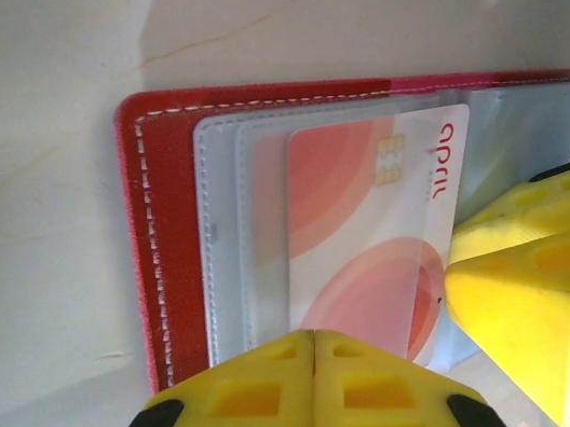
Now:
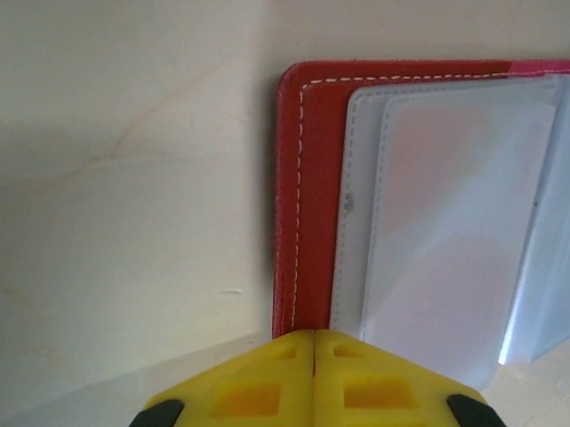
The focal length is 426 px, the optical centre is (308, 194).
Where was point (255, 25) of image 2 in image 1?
[98, 100]
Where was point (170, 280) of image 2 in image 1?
[37, 354]
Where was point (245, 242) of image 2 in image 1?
[120, 306]
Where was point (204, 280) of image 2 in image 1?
[77, 349]
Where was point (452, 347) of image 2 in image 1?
hidden
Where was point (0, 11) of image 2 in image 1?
out of view
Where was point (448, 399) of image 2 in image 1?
on the gripper
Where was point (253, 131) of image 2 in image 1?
[111, 201]
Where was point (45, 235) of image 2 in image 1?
out of view
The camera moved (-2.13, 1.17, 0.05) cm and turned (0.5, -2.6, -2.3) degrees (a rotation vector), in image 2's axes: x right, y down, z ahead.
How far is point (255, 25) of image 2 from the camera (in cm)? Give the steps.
In image 1: (98, 100)
Lens distortion: small
Corrected for the turn = (98, 100) rotated by (-0.5, 2.6, 2.3) degrees = (126, 98)
Parallax in x = 126 - 255 = -129 px
Pixels from centre = 126 - 308 = -182 px
Depth = (focal length × move right - pixels from centre × move ahead) / parallax = (426 × (-2.13) - (-182) × 0.05) / (-129) = (-907.38 - (-9.1)) / (-129) = -898.28 / (-129) = 7.0 cm
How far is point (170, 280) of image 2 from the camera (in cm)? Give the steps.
In image 1: (37, 354)
Lens distortion: small
Corrected for the turn = (37, 354) rotated by (-0.5, 2.6, 2.3) degrees = (57, 343)
Parallax in x = 57 - 170 = -113 px
Pixels from centre = 57 - 308 = -251 px
Depth = (focal length × move right - pixels from centre × move ahead) / parallax = (426 × (-2.13) - (-251) × 0.05) / (-113) = (-907.38 - (-12.55)) / (-113) = -894.83 / (-113) = 7.9 cm
